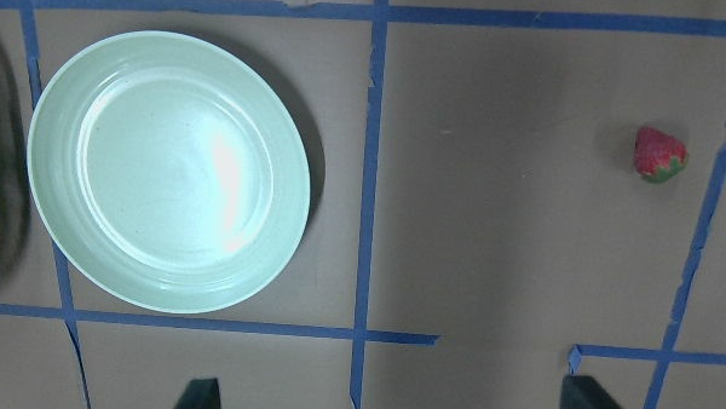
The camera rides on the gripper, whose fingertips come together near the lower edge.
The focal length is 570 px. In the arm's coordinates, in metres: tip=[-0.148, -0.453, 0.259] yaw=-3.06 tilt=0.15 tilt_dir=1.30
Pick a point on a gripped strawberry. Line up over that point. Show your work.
Gripped strawberry: at (660, 153)
Where the gripper would land: (390, 183)
Error right in the image ≈ 0.170 m
Error up in the image ≈ 0.024 m
Image right, in the arm's axes = (cos(yaw), sin(yaw)) = (cos(-3.06), sin(-3.06)) = (-0.997, -0.082)
Image up, in the arm's axes = (-sin(yaw), cos(yaw)) = (0.082, -0.997)
Move = error right * image right + error up * image up = 0.170 * (-0.997, -0.082) + 0.024 * (0.082, -0.997) = (-0.168, -0.038) m
Goal = tip + move = (-0.148, -0.453) + (-0.168, -0.038) = (-0.316, -0.491) m
Length of the move = sqrt((-0.168)^2 + (-0.038)^2) = 0.172 m
Lined up before moving (within 0.02 m)? 0.172 >= 0.02, so no
